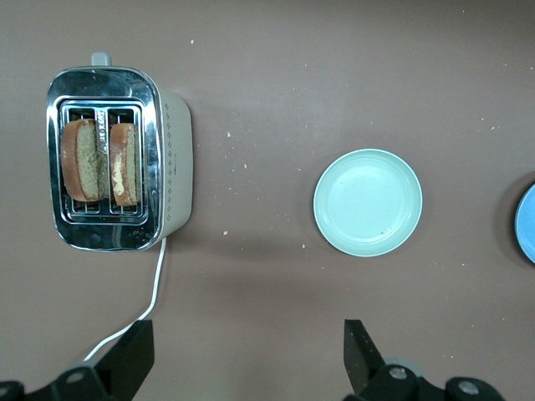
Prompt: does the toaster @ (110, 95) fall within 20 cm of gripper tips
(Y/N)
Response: N

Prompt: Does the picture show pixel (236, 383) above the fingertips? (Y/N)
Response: N

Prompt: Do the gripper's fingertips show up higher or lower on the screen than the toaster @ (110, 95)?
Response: lower

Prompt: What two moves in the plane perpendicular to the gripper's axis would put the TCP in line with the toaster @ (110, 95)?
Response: left: 19.7 cm, up: 18.0 cm

